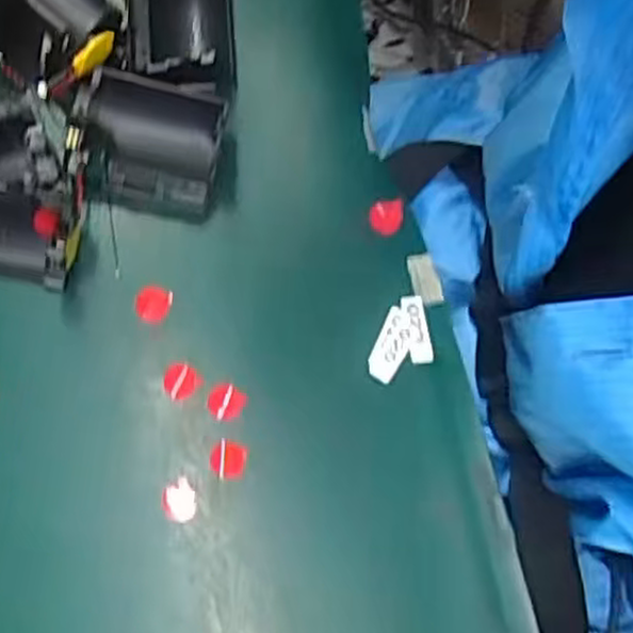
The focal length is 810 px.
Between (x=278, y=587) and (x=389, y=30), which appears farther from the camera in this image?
(x=389, y=30)

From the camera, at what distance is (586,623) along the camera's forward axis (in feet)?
1.740

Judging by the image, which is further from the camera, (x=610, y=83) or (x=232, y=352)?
(x=232, y=352)

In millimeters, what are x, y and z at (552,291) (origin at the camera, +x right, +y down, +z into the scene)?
(111, -13, 410)

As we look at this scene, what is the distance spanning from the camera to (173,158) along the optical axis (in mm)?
381

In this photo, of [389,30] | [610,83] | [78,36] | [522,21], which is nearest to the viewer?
[610,83]

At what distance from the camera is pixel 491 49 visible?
32.35 inches

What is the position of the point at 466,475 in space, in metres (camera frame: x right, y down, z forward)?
(0.066, 0.072, 0.393)

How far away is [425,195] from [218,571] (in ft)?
0.835

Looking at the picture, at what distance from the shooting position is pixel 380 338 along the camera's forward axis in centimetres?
39.8

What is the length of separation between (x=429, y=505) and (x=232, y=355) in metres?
0.113

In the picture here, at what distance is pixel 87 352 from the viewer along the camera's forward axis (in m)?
0.380

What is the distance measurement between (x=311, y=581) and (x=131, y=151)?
0.216 metres

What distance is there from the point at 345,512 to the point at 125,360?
12.4cm

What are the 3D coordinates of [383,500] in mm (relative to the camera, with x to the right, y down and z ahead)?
(28, 83, 387)

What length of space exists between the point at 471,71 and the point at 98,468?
37.0 centimetres

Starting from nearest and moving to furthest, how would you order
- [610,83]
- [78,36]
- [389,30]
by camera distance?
[610,83] → [78,36] → [389,30]

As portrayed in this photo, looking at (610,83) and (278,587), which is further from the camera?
(278,587)

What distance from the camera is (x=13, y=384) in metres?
0.374

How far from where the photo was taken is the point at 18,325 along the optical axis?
0.375m

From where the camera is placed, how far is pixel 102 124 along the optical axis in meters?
0.369

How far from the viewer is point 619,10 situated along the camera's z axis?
0.988 ft

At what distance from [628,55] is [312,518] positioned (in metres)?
0.233
